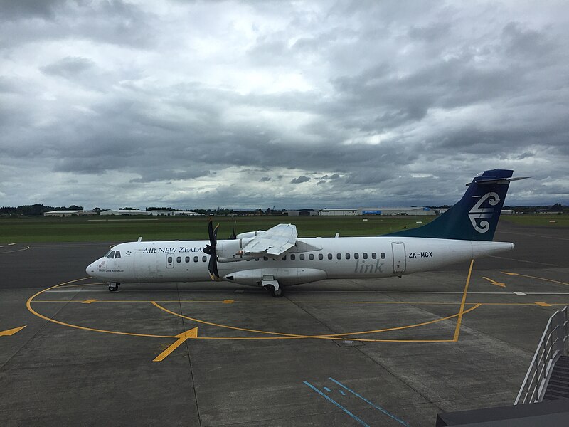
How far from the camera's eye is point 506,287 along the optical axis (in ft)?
77.0

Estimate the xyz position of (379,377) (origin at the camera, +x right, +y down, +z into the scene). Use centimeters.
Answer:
(291, 503, 1085)

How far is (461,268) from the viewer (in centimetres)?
3181

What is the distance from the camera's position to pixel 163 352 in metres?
13.2

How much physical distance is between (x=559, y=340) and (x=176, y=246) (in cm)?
2007

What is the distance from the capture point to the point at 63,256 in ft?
129

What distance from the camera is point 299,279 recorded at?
21906 mm

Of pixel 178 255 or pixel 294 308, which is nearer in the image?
pixel 294 308

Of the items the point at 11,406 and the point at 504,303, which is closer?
the point at 11,406

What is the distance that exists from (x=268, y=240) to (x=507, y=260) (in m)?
27.1

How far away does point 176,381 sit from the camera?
426 inches

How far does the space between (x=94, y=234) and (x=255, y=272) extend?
189 ft

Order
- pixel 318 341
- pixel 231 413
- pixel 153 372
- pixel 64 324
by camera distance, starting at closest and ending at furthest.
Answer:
1. pixel 231 413
2. pixel 153 372
3. pixel 318 341
4. pixel 64 324

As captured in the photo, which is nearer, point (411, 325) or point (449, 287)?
point (411, 325)

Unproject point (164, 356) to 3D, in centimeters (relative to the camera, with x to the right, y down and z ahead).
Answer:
(-432, 517, 1277)

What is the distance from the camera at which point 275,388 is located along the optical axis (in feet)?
33.9

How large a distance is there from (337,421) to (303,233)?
57951 millimetres

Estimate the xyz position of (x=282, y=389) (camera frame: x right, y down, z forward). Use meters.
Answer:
(-0.05, 5.09, 10.23)

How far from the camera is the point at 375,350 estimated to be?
13.0 meters

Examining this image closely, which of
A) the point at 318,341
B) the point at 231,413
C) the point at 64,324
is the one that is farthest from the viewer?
the point at 64,324

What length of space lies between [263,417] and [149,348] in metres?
6.60

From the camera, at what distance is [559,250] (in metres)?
40.7

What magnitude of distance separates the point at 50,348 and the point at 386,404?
490 inches
